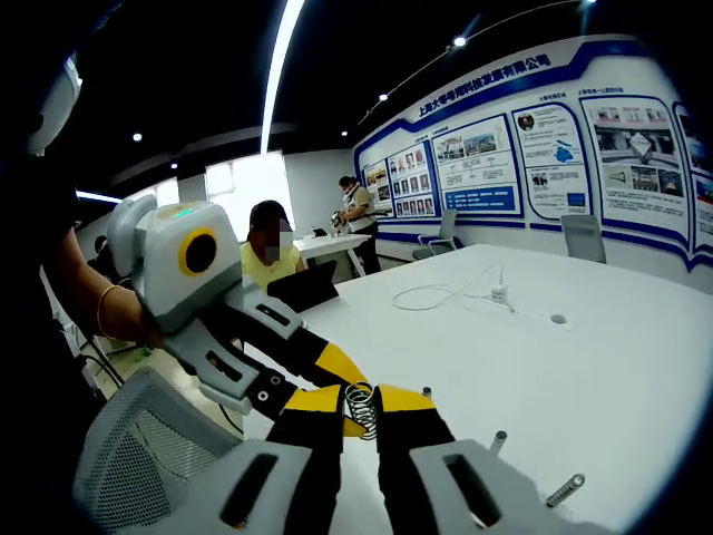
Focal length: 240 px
Q: If you stretched a string from the point at (x=521, y=233) straight to the point at (x=388, y=361), how long would it be, in m?
A: 2.26 metres
Q: Find out if the point at (x=235, y=219) is farther than 3.2 metres from the camera
A: Yes
Q: How far back from the lens is the point at (x=388, y=361), in m?
A: 0.38 metres
Q: For the point at (x=388, y=165) and the point at (x=430, y=151), whose distance to the camera is larger?
A: The point at (x=388, y=165)
Q: Need depth of the point at (x=521, y=233) from the camera. (in m)
A: 1.91 metres
Q: Verify: the point at (x=406, y=236) has smaller depth from the camera than the point at (x=243, y=402).
A: No
